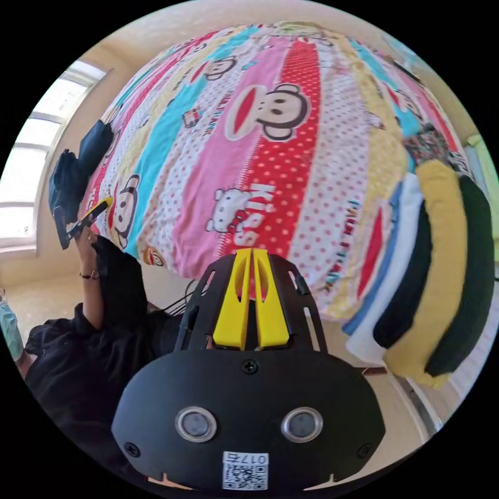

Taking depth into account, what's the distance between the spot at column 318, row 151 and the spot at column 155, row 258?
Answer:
37.8 centimetres
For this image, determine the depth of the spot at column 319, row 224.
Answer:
20.2 centimetres
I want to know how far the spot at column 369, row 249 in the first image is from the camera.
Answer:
19.0 centimetres
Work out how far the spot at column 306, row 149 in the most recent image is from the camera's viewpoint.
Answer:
19.6 centimetres
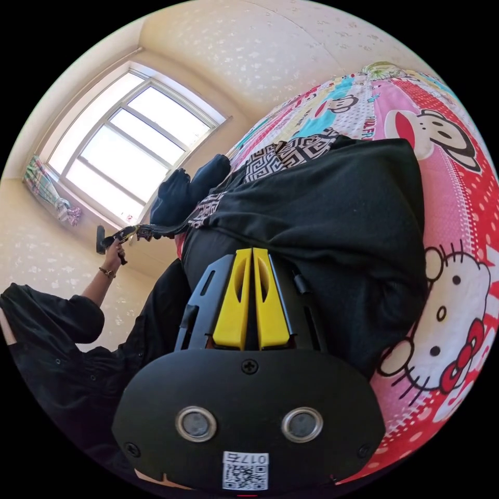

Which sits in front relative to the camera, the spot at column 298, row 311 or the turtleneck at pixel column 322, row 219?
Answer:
the spot at column 298, row 311
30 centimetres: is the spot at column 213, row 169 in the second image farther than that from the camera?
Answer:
yes
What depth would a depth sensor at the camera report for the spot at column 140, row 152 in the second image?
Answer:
100.8 centimetres
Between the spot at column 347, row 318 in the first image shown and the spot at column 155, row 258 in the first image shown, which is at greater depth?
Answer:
the spot at column 155, row 258 in the first image shown
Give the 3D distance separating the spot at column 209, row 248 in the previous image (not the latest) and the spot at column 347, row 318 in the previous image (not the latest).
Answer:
26.6 centimetres
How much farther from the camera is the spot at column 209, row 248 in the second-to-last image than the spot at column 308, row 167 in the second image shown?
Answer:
9.6 centimetres
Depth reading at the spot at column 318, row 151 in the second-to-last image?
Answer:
19.3 centimetres
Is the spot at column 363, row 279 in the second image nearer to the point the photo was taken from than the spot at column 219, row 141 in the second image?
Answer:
yes
